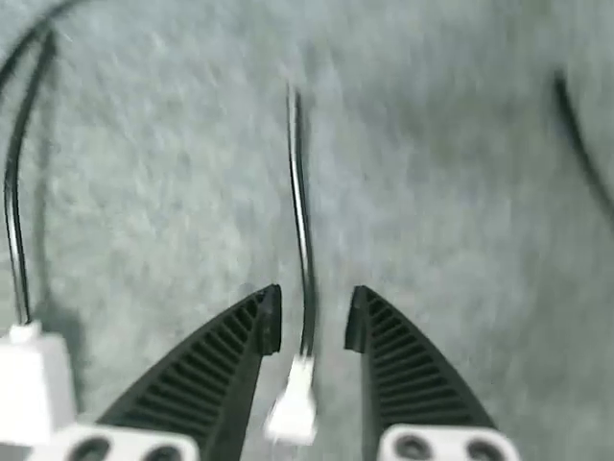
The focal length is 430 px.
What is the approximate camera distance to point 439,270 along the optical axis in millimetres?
199

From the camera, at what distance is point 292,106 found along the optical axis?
0.619 feet

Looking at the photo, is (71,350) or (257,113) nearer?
(257,113)

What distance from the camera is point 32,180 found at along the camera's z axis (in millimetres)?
198

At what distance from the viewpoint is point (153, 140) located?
7.61 inches

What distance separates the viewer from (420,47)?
18.3 centimetres

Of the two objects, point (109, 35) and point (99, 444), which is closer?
point (99, 444)

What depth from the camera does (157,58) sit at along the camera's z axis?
18.8 cm

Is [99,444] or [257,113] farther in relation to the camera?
[257,113]

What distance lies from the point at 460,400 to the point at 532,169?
0.14 metres

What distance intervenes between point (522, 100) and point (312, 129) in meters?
0.09

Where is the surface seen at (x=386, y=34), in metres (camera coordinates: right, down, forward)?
(0.029, -0.083, 0.183)

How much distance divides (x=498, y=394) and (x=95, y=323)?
0.644 ft

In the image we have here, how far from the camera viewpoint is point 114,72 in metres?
0.19

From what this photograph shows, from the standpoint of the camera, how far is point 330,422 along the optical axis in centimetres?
21.4

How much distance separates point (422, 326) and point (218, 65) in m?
0.15

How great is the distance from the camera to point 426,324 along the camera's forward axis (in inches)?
8.00

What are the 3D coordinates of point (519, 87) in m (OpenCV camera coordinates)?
(0.086, -0.061, 0.185)

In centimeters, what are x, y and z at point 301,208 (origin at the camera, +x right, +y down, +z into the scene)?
(-0.7, -1.0, 19.4)

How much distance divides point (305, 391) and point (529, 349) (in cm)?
10.8

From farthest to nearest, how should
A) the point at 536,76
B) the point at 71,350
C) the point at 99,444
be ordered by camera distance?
the point at 71,350 → the point at 536,76 → the point at 99,444

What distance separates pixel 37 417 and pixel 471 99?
0.24 metres

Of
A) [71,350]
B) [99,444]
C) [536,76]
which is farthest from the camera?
[71,350]
